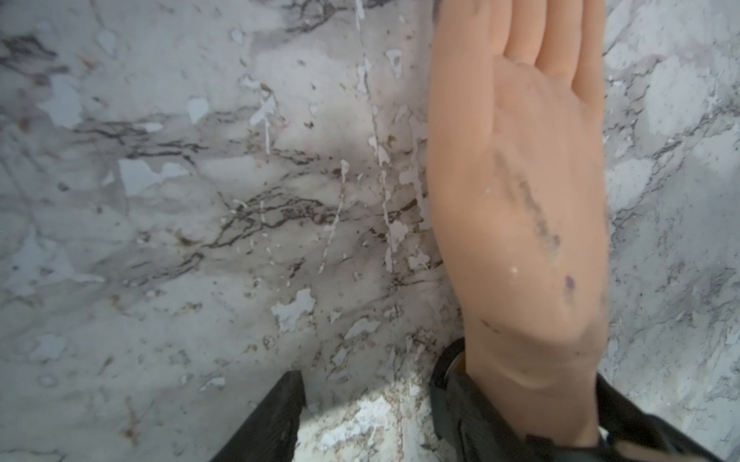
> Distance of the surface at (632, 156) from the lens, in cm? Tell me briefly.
In camera coordinates, the surface at (632, 156) has a depth of 15.3 centimetres.
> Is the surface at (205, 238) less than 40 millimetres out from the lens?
No
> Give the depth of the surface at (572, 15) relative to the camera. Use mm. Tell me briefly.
Relative to the camera, the surface at (572, 15) sits at a depth of 98 millimetres.
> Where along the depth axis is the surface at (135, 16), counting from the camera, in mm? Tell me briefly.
Looking through the camera, the surface at (135, 16) is about 74 millimetres away.
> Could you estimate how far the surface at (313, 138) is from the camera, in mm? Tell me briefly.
The surface at (313, 138) is at a depth of 93 millimetres.
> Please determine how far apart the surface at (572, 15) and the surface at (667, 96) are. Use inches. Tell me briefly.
distance from the surface at (572, 15) to the surface at (667, 96) is roughly 4.8 inches
